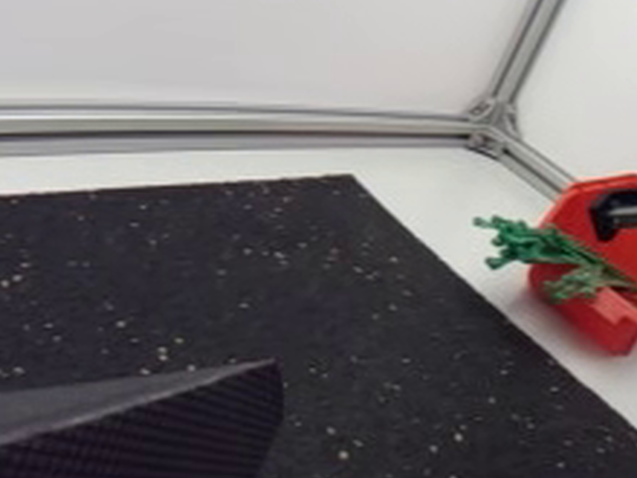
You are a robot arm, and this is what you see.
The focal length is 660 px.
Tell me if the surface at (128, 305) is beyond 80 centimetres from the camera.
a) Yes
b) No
b
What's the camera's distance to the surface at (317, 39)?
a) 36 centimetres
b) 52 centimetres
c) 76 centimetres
c
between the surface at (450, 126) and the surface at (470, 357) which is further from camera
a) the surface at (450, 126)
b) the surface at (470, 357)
a
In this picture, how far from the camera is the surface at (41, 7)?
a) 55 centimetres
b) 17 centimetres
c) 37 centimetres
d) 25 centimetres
a
